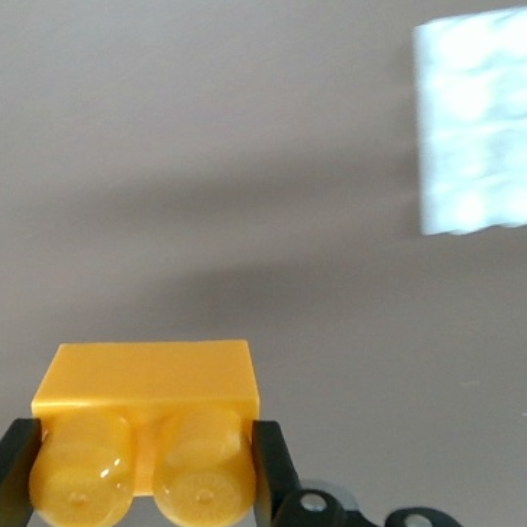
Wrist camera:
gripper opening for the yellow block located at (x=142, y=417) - 5.4 cm.
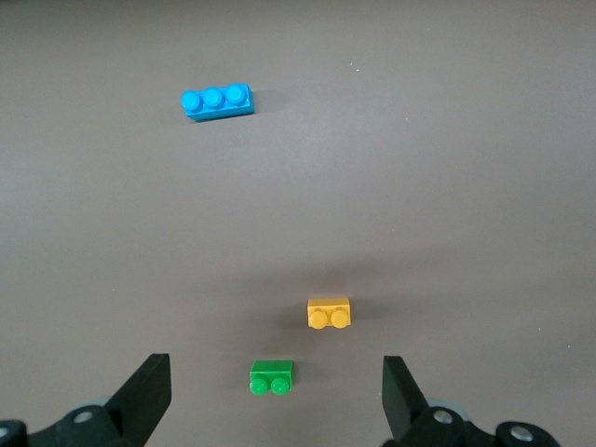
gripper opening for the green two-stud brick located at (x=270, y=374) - 6.3 cm.
